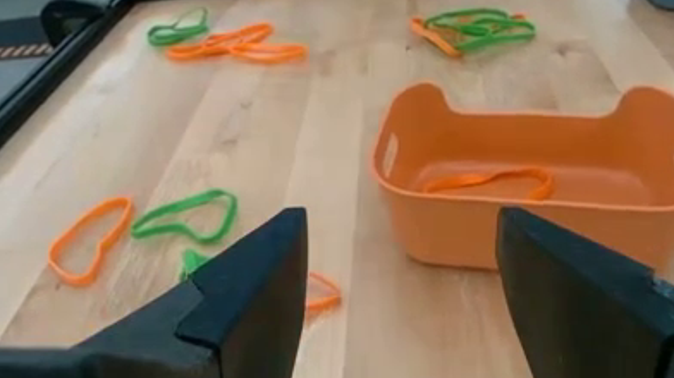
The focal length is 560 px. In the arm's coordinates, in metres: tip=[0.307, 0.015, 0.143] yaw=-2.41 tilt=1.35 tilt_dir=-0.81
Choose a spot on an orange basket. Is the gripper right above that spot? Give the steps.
Orange basket: pixel (623, 158)
Going straight down, the gripper lands: below the picture
Offset right in the picture ≈ 0.127 m
Offset up in the picture ≈ 0.183 m
Picture right, in the arm's axes = (cos(yaw), sin(yaw)) = (cos(-2.41), sin(-2.41)) = (-0.744, -0.668)
Picture up, in the arm's axes = (-sin(yaw), cos(yaw)) = (0.668, -0.744)
Move = offset right × picture right + offset up × picture up = 0.127 × (-0.744, -0.668) + 0.183 × (0.668, -0.744) = (0.028, -0.221) m
Goal = tip + move = (0.307, 0.015) + (0.028, -0.221) = (0.335, -0.206) m
Length of the move = √(0.028² + (-0.221)²) = 0.223 m
Lined up (within 0.02 m)? 0.223 ≥ 0.02, so no
